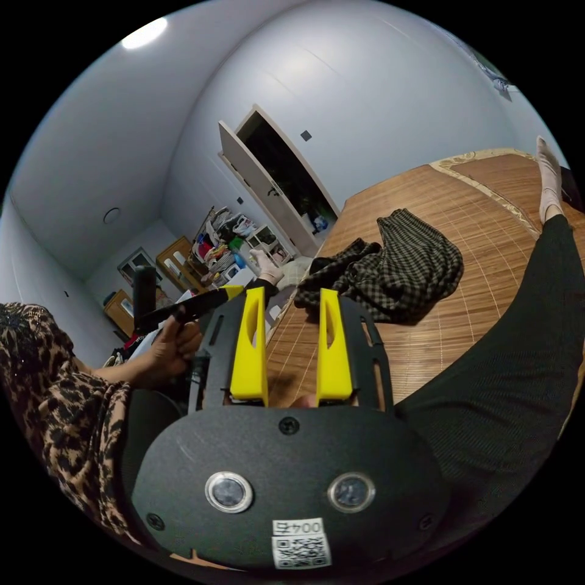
| point (286, 450)-point (232, 167) closer to camera | Point (286, 450). |
| point (407, 235) camera distance | 45 centimetres. |
| more distant: point (315, 230) or point (440, 235) | Point (315, 230). |
| distance between point (440, 235) and point (408, 290) | 25 centimetres. |
